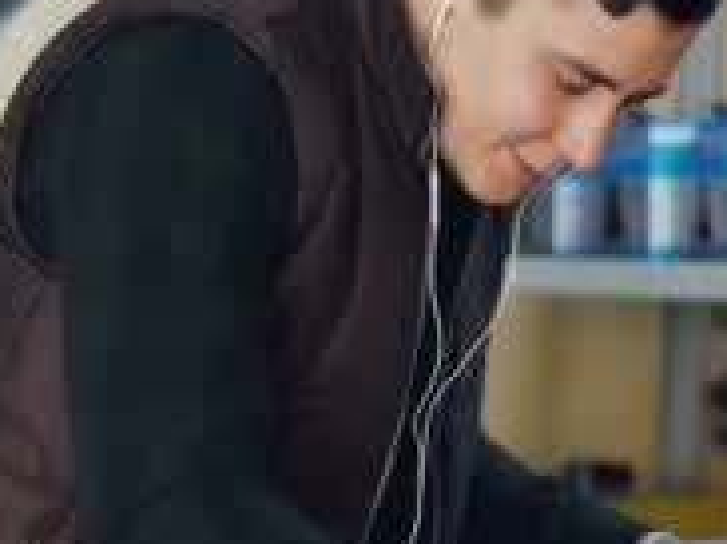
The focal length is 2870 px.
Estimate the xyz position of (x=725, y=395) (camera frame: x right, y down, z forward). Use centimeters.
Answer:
(45, 15, 365)

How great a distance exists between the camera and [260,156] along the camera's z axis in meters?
1.66

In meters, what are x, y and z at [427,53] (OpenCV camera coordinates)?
(0.04, -0.13, 1.77)

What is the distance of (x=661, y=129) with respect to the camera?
10.9 ft

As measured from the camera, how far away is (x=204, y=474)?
1575 mm

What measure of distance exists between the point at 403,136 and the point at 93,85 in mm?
215

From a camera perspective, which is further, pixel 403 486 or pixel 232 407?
pixel 403 486

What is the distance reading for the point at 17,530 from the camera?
1763 millimetres

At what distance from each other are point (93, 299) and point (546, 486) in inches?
24.5

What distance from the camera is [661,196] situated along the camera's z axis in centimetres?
331

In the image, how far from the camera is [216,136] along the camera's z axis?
163 cm

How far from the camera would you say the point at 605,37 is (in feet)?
5.52

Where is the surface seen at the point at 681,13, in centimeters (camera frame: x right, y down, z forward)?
(18, -15, 168)

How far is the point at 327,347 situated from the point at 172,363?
8.0 inches

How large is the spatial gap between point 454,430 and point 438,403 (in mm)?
52

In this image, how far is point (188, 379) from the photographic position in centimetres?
158

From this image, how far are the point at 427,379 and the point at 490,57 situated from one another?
24 cm

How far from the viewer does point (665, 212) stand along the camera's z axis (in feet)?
10.9

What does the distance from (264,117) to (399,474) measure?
1.07 feet
